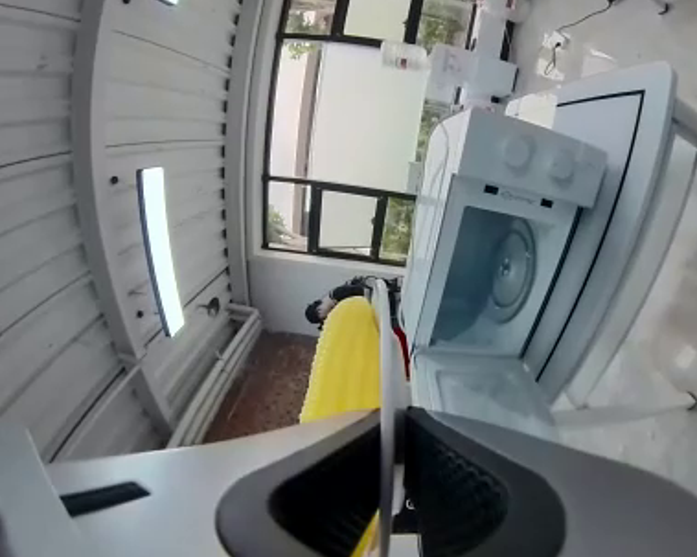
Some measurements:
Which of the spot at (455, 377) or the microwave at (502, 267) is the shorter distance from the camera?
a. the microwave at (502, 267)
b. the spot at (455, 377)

b

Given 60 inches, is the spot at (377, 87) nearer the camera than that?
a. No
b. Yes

a

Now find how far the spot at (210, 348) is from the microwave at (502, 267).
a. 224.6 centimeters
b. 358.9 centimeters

b

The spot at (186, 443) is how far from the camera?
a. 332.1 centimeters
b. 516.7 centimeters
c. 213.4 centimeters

c

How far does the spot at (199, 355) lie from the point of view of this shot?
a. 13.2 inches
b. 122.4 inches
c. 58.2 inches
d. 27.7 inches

b

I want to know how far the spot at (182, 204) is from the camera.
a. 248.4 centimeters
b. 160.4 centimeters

a

